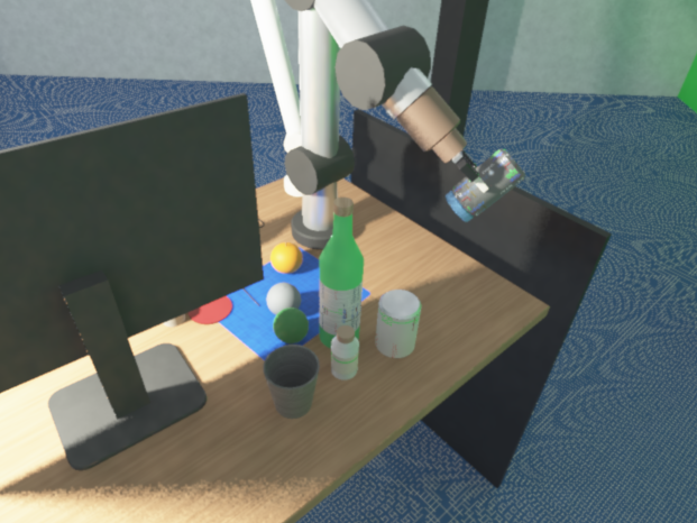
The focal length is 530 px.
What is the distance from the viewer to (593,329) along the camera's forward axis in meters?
2.316

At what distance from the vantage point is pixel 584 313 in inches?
94.07

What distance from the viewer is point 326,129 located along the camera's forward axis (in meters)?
1.043

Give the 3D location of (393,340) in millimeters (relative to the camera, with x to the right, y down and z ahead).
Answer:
(79, 140, 930)

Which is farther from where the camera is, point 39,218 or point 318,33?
point 318,33

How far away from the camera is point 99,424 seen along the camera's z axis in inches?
32.55

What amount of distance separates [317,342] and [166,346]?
274mm

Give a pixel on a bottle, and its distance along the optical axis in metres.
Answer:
(340, 276), 0.858 metres

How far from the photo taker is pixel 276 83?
1199mm

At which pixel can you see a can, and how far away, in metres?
(397, 323), 0.902 metres

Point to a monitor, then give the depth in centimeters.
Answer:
(116, 264), 71.4 centimeters

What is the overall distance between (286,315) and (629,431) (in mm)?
1587

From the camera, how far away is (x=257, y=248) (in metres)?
0.859

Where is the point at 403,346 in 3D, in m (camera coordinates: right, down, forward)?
(0.098, 0.151, 0.940)

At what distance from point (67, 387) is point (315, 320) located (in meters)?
0.445

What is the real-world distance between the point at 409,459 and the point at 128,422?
1.203 m

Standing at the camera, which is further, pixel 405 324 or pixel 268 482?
pixel 405 324

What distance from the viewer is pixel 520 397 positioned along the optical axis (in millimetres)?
1470

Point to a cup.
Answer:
[292,374]

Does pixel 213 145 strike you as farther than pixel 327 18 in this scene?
No

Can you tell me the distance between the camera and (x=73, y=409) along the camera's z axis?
0.847 metres
